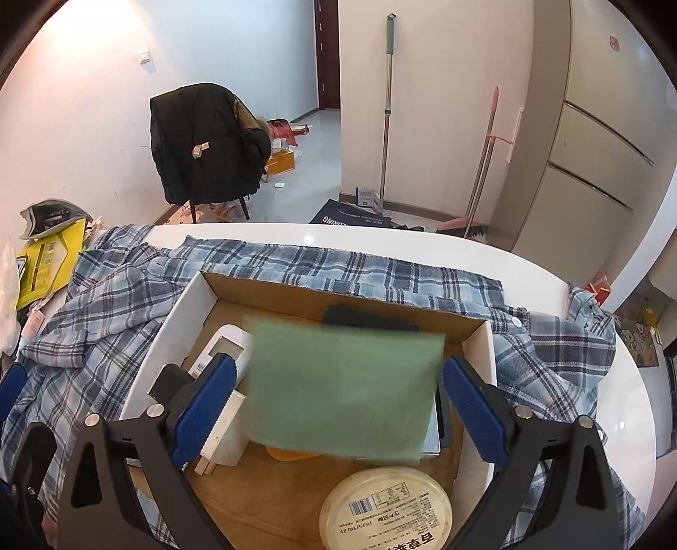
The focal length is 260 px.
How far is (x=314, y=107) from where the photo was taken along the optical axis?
3365 millimetres

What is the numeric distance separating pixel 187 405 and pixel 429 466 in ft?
0.515

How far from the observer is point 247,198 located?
1.583 m

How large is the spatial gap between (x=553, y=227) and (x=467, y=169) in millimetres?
586

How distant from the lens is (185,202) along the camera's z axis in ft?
4.056

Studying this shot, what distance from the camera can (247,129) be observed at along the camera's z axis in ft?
3.387

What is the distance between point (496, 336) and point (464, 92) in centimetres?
126.8

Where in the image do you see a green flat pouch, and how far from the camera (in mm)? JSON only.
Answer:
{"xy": [342, 390], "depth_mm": 104}

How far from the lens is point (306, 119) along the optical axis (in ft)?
10.237

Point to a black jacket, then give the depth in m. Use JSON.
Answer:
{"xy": [202, 144], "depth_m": 1.003}

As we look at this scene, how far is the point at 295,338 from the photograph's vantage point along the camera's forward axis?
4.36 inches

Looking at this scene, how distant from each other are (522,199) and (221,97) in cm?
143.2

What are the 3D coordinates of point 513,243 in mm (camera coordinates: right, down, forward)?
(766, -170, 931)

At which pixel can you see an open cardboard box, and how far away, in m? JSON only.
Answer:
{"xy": [192, 296], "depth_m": 0.197}

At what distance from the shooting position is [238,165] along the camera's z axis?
1120 mm

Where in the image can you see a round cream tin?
(385, 510)

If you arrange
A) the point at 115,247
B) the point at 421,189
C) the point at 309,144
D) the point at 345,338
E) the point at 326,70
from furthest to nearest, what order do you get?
1. the point at 326,70
2. the point at 309,144
3. the point at 421,189
4. the point at 115,247
5. the point at 345,338

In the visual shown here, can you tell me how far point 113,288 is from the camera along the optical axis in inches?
9.07

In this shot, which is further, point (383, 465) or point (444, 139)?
point (444, 139)

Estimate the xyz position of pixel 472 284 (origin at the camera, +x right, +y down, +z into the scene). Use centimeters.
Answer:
(13.7, 0.2, 23.9)
